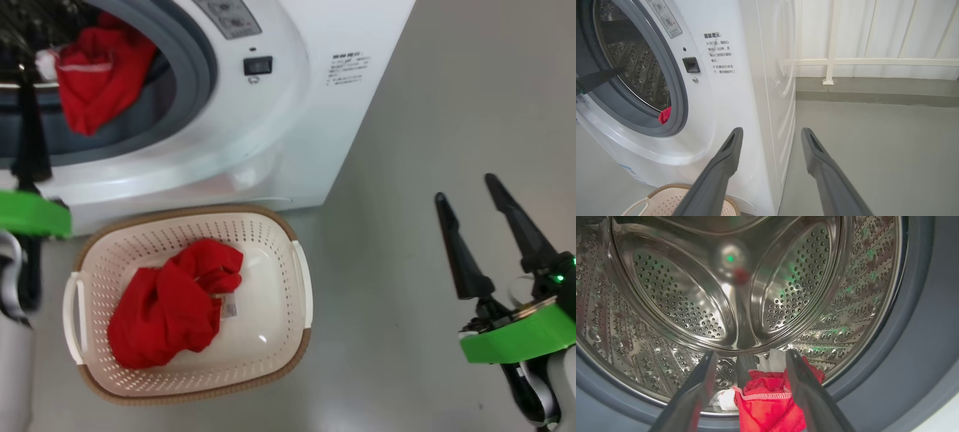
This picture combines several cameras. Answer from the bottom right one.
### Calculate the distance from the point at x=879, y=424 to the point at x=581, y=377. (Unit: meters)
0.271

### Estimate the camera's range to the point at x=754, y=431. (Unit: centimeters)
16.4

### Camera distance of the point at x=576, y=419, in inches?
5.1

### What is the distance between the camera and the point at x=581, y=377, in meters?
0.150

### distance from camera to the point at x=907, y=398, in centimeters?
12.8

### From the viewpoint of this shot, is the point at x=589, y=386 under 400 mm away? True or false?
true

